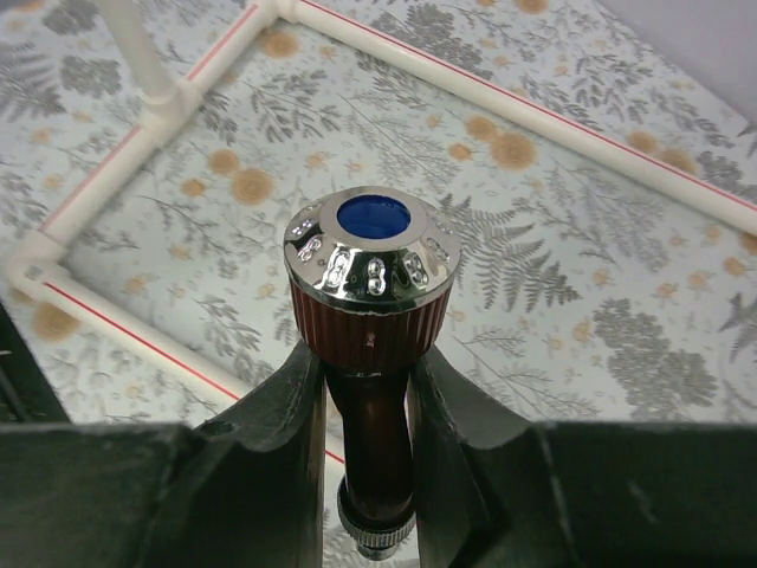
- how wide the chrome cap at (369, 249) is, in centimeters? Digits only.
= 3.9
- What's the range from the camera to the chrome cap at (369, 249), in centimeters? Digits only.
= 9.6
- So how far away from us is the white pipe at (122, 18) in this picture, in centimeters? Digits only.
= 34.0
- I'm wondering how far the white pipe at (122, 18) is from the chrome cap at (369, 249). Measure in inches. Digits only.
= 14.3
